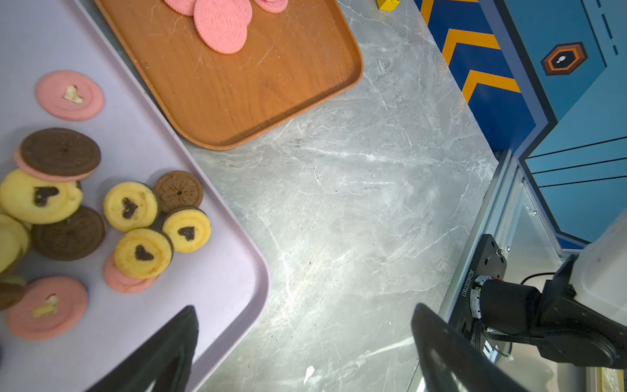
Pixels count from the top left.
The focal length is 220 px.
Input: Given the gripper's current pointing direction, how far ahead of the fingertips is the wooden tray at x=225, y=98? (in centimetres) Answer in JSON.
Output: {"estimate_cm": 14.1}
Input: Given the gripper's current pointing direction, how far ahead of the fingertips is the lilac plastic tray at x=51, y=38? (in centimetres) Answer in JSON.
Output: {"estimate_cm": 10.6}
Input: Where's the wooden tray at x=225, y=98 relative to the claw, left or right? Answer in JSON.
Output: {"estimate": "left"}
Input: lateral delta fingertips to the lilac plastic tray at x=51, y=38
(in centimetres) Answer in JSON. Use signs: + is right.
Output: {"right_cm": -16.5}
